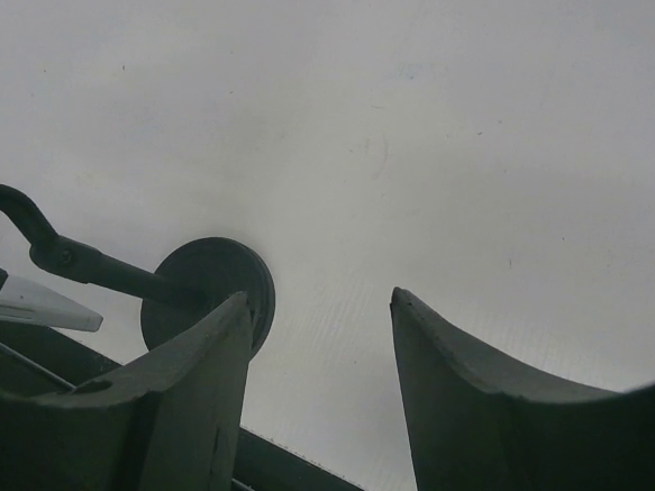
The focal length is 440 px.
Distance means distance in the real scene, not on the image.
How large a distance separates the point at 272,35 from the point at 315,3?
0.050 meters

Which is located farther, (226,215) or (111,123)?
(111,123)

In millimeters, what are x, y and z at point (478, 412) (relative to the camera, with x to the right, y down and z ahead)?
(23, 26, 67)

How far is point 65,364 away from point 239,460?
0.595 feet

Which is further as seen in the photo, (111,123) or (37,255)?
(111,123)

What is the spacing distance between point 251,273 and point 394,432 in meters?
0.150

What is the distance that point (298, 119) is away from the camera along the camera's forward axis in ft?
1.230

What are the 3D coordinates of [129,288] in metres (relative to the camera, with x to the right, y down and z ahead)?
(-0.124, 0.027, 0.273)

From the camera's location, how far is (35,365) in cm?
37.4

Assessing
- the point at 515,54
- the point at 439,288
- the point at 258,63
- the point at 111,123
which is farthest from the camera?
the point at 111,123

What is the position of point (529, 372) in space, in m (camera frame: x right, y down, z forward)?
(0.037, 0.023, 0.080)

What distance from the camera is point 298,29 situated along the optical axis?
1.339ft

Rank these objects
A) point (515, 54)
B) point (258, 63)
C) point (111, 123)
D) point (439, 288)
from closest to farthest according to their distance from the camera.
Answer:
point (439, 288) → point (515, 54) → point (258, 63) → point (111, 123)

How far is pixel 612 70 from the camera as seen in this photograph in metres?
0.307

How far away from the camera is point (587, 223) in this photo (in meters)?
0.280

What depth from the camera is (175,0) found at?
18.76 inches

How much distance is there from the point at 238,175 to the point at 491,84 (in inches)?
8.43

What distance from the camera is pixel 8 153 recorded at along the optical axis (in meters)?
0.481

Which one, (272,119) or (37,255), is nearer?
(37,255)

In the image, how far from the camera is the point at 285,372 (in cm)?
30.7

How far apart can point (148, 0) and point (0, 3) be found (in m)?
0.263

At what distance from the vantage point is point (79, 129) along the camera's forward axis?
1.498 ft

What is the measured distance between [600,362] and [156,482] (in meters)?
0.264
